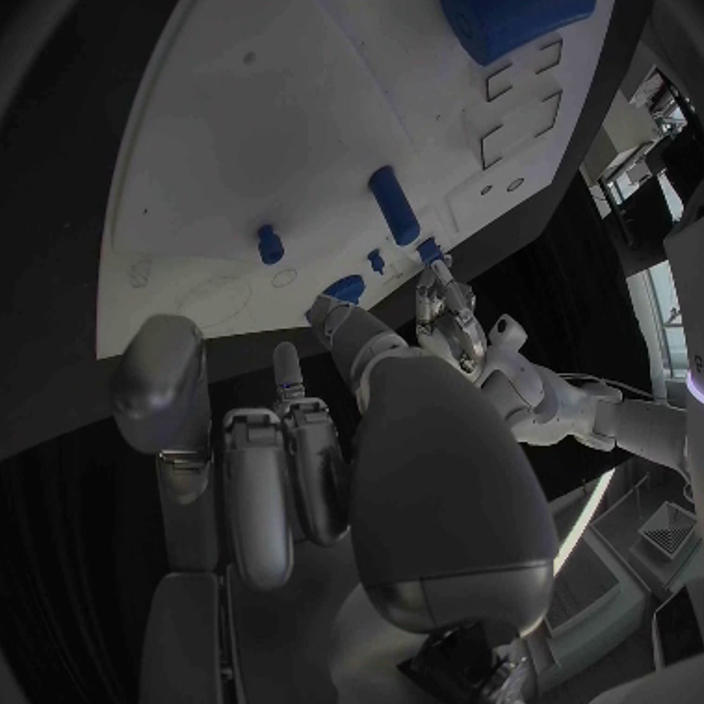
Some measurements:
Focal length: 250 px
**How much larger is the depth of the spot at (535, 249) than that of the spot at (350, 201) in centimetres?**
The additional distance from the camera to the spot at (535, 249), beyond the spot at (350, 201), is 92.5 centimeters.

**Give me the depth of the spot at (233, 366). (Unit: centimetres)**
The spot at (233, 366) sits 33.9 centimeters from the camera.

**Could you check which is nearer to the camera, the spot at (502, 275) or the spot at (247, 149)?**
Between the spot at (502, 275) and the spot at (247, 149), the one more in the foreground is the spot at (247, 149).

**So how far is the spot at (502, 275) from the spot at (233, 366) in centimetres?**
A straight line from the spot at (502, 275) to the spot at (233, 366) would be 132.7 centimeters long.

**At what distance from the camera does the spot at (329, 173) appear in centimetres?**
Looking through the camera, the spot at (329, 173) is about 11.8 centimeters away.

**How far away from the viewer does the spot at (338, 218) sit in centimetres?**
From the lens, the spot at (338, 218) is about 15.6 centimeters away.

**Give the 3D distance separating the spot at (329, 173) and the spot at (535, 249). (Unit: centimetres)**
The straight-line distance between the spot at (329, 173) and the spot at (535, 249) is 140.5 centimeters.

